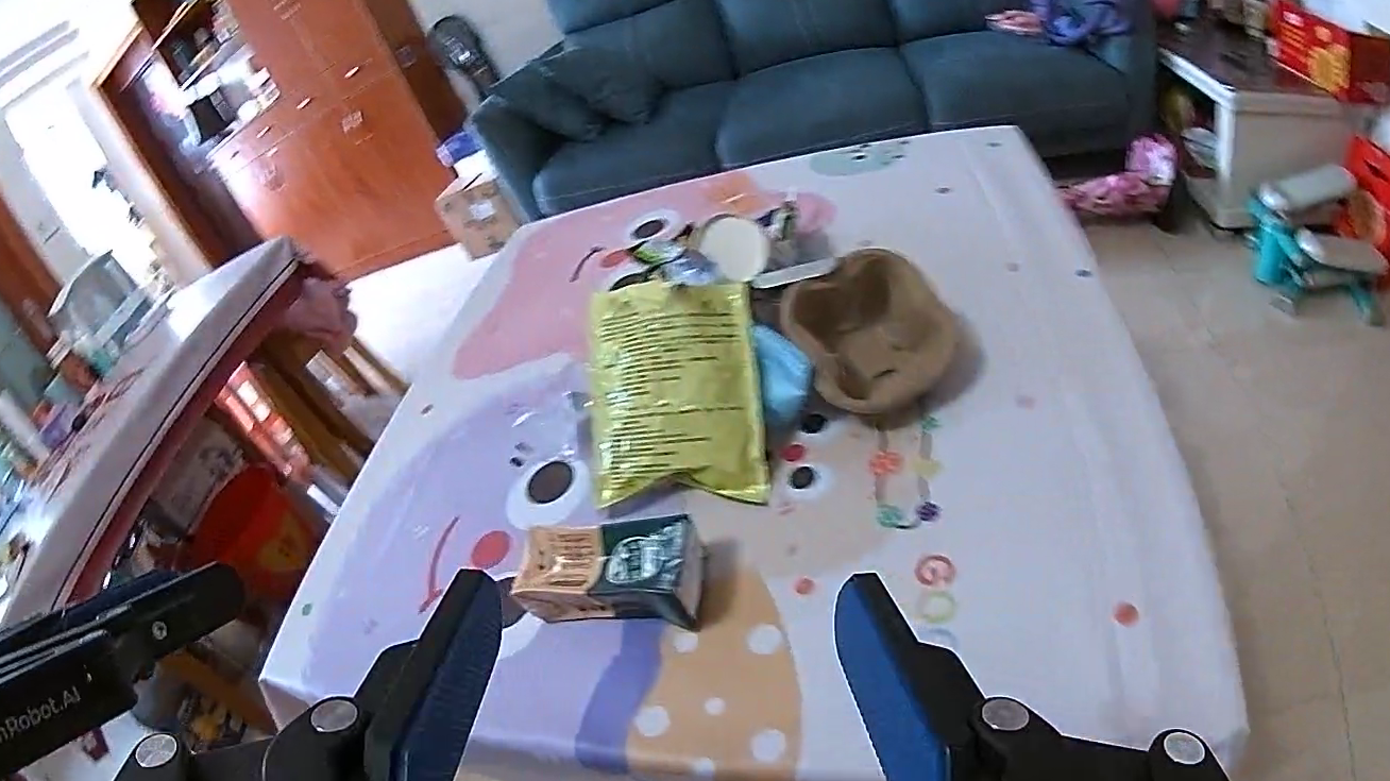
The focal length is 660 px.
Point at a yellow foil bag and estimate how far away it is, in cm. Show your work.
Position in the image: (675, 393)
Opposite edges: (673, 284), (680, 486)
Apparent size = sqrt((680 - 673)**2 + (486 - 284)**2) = 202 px
Actual size ~ 15.0 cm
Distance from the camera = focal length * actual size / apparent size = 660 * 15.0 / 202 = 49.0 cm
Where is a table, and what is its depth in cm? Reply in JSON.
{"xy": [1063, 505], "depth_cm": 36.5}
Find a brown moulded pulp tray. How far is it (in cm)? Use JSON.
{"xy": [871, 335], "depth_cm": 50.6}
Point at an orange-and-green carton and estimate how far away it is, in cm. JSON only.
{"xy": [607, 571], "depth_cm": 42.0}
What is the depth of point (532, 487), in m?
0.576
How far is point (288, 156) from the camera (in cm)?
307.5
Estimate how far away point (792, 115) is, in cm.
180.6
